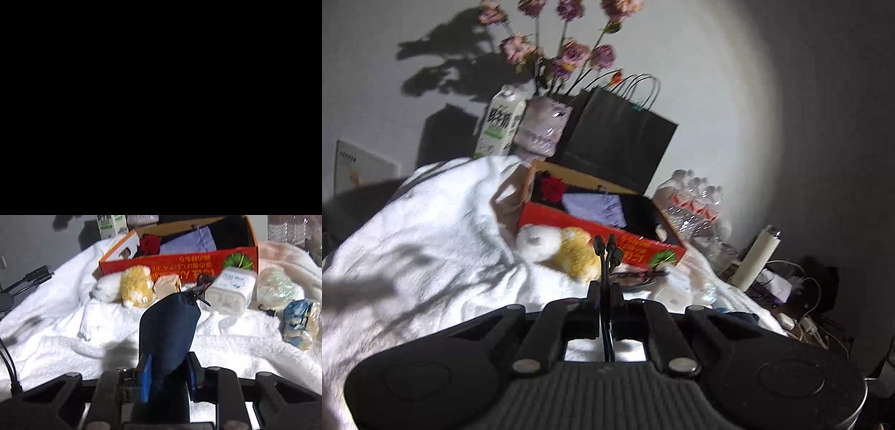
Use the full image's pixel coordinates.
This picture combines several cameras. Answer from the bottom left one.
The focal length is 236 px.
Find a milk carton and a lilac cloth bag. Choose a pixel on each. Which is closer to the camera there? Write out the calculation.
Milk carton: pixel (109, 218), depth ≈ 69.3 cm
Lilac cloth bag: pixel (190, 242), depth ≈ 57.6 cm
Comparison: 57.6 < 69.3
Answer: lilac cloth bag
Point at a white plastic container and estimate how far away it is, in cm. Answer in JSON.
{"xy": [233, 286], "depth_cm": 32.6}
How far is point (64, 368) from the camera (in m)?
0.301
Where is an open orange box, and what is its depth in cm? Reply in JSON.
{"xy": [180, 261], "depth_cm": 42.6}
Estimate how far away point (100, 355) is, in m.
0.307
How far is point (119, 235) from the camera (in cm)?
65.9
